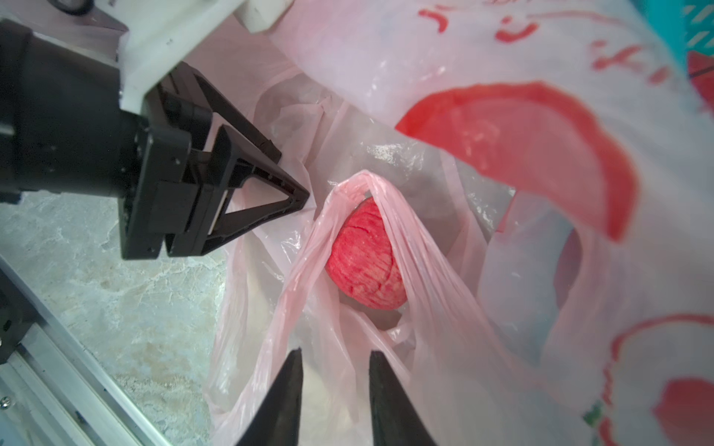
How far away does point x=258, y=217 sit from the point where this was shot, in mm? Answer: Roughly 162 millimetres.
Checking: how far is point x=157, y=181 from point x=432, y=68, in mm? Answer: Roughly 105 millimetres.
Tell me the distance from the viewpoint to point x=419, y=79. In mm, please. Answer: Roughly 66 millimetres.
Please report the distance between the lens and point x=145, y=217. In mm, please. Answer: Roughly 106 millimetres.
